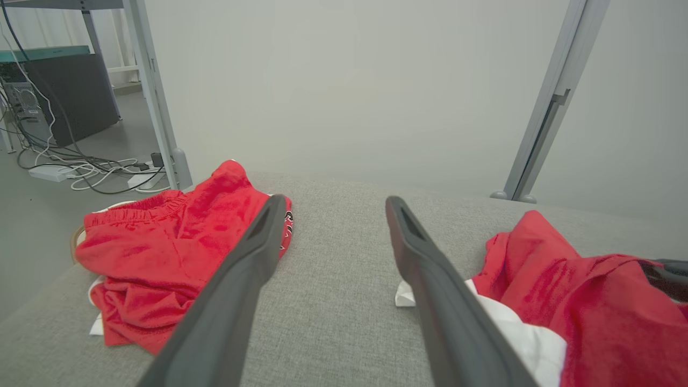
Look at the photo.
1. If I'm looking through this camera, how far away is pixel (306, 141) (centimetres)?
73.4 cm
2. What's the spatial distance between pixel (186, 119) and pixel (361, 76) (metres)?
0.551 m
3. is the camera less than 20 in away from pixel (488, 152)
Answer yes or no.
no
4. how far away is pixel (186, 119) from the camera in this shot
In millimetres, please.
790 mm
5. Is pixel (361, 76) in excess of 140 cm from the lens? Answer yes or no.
no
